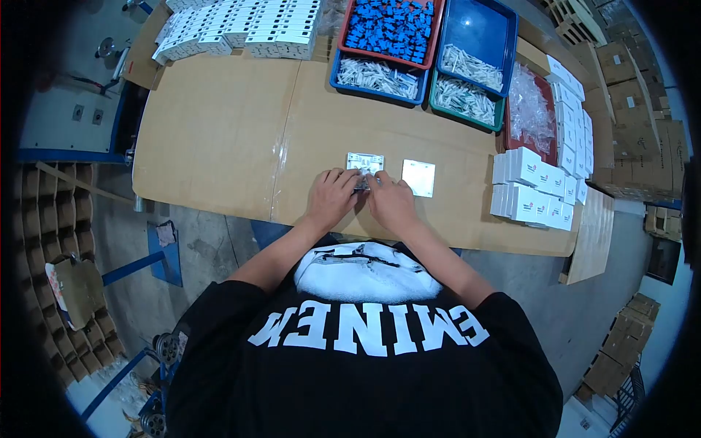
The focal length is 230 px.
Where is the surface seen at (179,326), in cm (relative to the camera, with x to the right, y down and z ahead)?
(-61.0, 39.5, 51.6)

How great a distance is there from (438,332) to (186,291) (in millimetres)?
1738

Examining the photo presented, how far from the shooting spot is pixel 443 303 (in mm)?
322

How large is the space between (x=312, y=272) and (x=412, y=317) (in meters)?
0.18

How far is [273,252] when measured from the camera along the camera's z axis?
419 millimetres

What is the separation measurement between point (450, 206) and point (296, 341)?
1.681ft

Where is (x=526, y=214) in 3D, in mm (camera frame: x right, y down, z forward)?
(437, 5, 452)

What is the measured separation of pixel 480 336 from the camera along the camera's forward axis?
245mm

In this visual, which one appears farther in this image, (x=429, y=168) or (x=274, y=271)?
(x=429, y=168)

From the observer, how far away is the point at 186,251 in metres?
1.21

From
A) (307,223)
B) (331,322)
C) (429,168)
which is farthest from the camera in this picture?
(429,168)

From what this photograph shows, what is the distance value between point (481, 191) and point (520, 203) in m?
0.14

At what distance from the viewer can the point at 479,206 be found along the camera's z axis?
57.4cm

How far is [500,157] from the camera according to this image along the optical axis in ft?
1.74

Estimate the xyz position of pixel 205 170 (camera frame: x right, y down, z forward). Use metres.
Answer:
(-0.424, -0.118, 0.523)

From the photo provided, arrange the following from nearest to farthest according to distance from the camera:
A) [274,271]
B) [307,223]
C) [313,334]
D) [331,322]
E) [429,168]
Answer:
1. [313,334]
2. [331,322]
3. [274,271]
4. [307,223]
5. [429,168]

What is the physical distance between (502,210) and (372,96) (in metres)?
0.46

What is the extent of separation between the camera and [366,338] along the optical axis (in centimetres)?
23.4

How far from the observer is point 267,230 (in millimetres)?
557

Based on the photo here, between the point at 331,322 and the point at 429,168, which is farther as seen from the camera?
the point at 429,168

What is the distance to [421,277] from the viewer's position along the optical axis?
1.273 feet

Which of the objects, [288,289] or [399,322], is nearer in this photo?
[399,322]

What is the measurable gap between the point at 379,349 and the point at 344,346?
41mm
